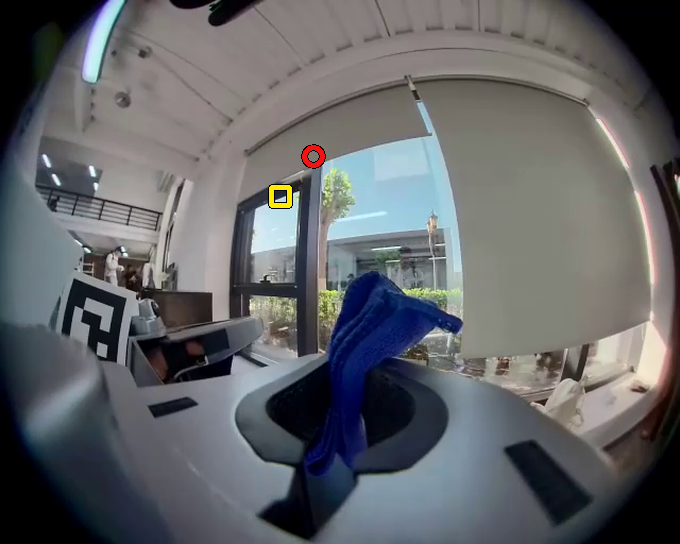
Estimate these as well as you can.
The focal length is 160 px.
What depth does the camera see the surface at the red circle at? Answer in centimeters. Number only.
101

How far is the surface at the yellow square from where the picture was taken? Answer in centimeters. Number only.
125

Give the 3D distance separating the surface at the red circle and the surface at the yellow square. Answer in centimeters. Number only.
45

